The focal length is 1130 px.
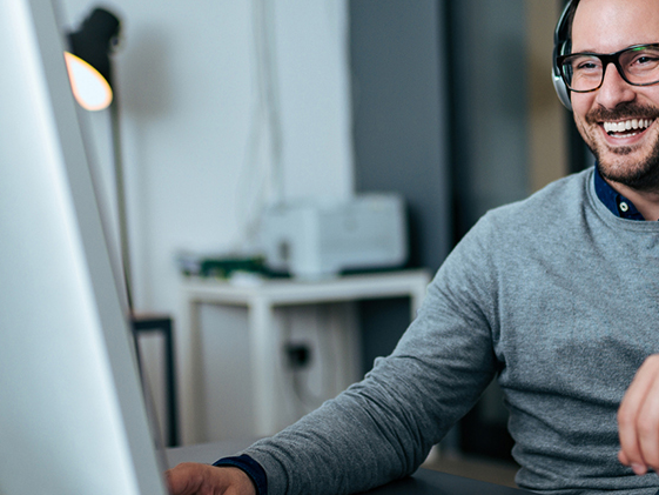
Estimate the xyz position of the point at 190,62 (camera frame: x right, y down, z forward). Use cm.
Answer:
(-46, -63, 398)

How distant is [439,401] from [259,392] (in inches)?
98.1

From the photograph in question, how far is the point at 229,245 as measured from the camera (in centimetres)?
412

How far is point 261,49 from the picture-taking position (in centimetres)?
409

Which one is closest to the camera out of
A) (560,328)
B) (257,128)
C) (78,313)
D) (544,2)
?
(78,313)

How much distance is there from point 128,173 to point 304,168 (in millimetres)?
642

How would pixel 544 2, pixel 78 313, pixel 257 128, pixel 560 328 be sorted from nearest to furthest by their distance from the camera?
pixel 78 313 < pixel 560 328 < pixel 544 2 < pixel 257 128

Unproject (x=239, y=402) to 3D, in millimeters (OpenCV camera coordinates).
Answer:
(-309, 544, 4058)

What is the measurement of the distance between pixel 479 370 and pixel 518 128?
256 cm

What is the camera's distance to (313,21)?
13.7 feet

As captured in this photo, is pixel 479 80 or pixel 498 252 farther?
pixel 479 80

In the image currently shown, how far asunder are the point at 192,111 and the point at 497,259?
284cm

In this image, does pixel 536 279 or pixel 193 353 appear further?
pixel 193 353

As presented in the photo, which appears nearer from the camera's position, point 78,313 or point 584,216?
point 78,313

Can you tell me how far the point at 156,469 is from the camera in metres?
0.51

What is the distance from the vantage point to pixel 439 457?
153 inches

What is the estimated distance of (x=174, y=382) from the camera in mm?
3263

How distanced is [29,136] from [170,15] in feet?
11.6

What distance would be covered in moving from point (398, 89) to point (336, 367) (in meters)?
1.05

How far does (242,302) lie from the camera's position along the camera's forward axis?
3616 millimetres

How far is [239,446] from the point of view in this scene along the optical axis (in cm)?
108

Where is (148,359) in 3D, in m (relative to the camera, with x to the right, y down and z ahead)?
(-0.59, 0.37, 3.87)

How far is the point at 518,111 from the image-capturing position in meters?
3.68
